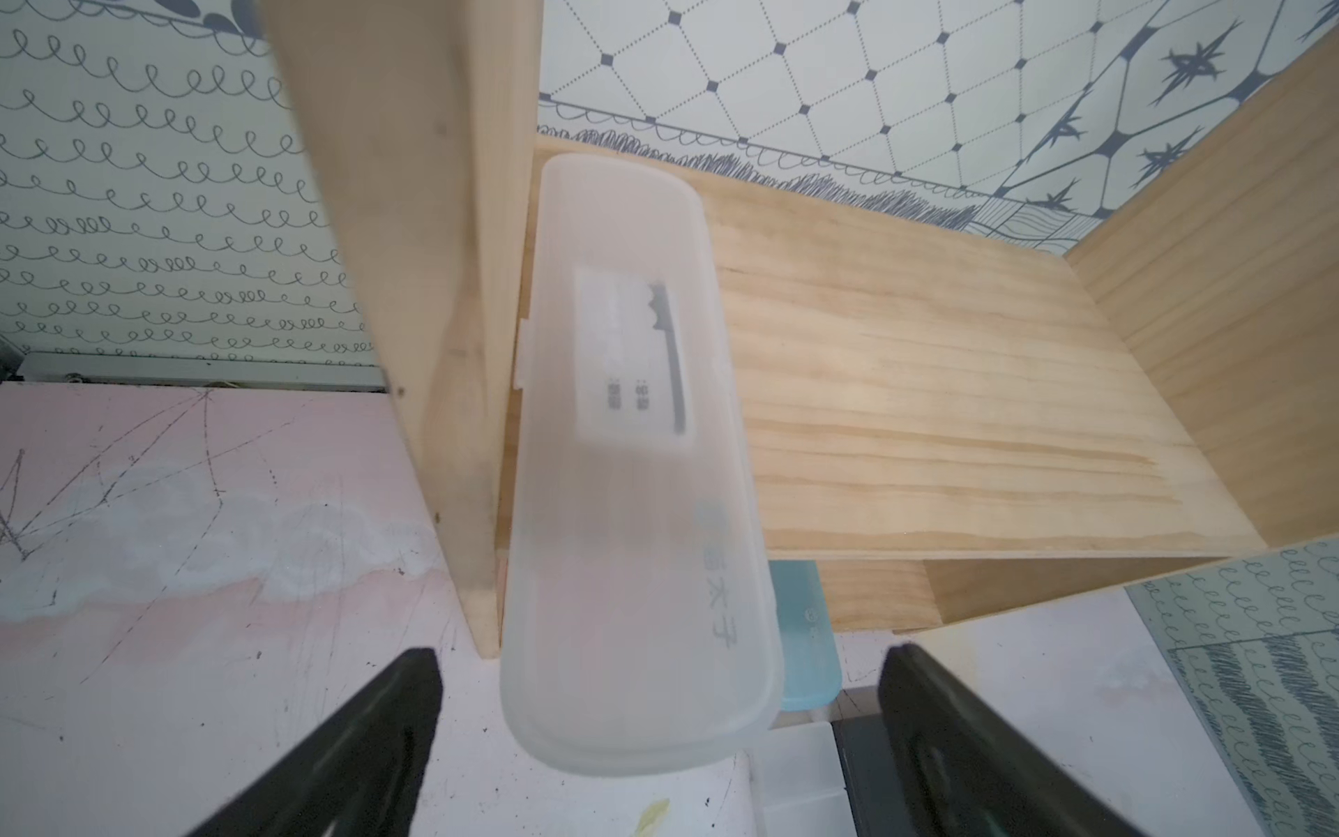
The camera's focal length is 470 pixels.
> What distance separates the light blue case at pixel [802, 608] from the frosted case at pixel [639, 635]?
About 28.8 centimetres.
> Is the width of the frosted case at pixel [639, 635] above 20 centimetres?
Nope.
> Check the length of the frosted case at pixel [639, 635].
About 21.2 centimetres.
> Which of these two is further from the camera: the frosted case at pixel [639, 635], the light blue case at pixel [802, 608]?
The light blue case.
